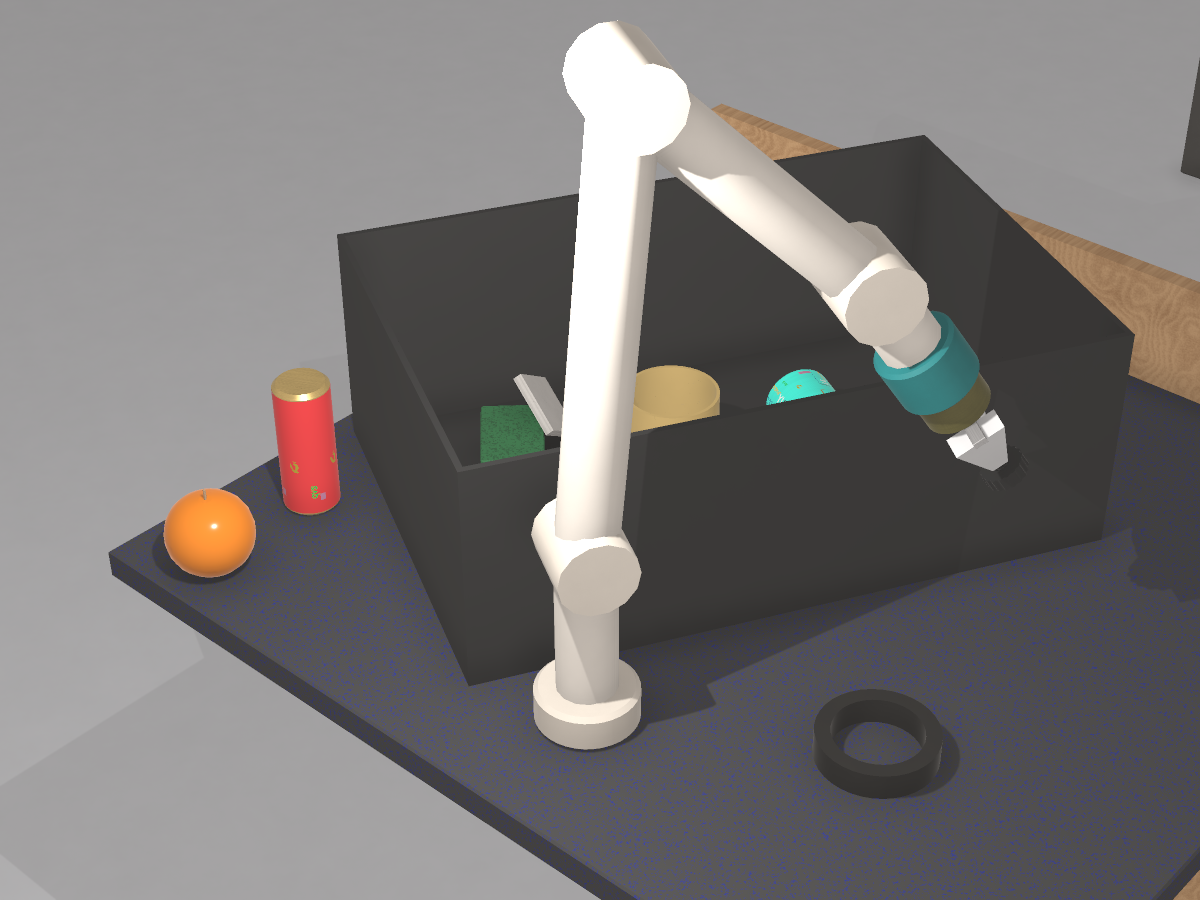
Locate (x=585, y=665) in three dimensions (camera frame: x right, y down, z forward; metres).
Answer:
(-0.011, 0.170, 1.679)

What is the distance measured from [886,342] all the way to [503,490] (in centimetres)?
32.3

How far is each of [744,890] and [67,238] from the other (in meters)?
2.64

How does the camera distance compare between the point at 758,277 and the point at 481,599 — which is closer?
the point at 481,599

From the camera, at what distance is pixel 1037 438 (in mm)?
1837

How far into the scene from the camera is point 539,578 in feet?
5.69

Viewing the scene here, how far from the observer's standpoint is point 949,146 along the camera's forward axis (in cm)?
416.5

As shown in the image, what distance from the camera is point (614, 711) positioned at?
5.564 feet

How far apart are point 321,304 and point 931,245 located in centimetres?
175.0

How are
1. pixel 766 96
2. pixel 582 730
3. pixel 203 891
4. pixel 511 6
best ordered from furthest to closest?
pixel 511 6
pixel 766 96
pixel 203 891
pixel 582 730

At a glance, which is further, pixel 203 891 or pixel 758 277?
pixel 203 891

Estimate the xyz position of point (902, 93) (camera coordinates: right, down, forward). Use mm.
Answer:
(621, -732, 4361)

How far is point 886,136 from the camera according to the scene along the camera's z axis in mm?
4202

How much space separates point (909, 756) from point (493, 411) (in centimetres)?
56.0

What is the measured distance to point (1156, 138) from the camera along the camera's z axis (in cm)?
418.9

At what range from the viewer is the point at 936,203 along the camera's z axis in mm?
2109

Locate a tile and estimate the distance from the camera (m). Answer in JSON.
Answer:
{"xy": [542, 402], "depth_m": 2.019}

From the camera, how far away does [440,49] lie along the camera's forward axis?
4.55m
